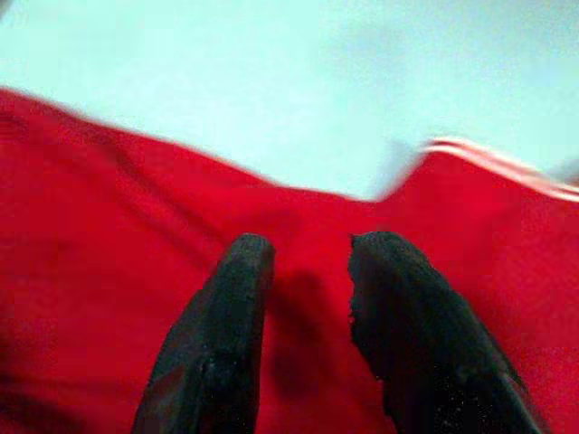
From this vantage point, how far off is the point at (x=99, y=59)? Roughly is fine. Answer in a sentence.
From the viewpoint of this photo, the point at (x=99, y=59) is 7 inches away.
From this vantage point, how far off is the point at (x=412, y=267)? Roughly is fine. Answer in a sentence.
From the viewpoint of this photo, the point at (x=412, y=267) is 3 inches away.
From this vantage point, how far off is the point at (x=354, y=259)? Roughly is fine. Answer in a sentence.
From the viewpoint of this photo, the point at (x=354, y=259) is 4 inches away.
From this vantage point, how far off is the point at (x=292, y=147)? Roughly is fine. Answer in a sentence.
From the viewpoint of this photo, the point at (x=292, y=147) is 6 inches away.
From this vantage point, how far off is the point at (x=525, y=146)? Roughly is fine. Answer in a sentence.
From the viewpoint of this photo, the point at (x=525, y=146) is 7 inches away.
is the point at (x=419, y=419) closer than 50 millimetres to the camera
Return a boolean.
False
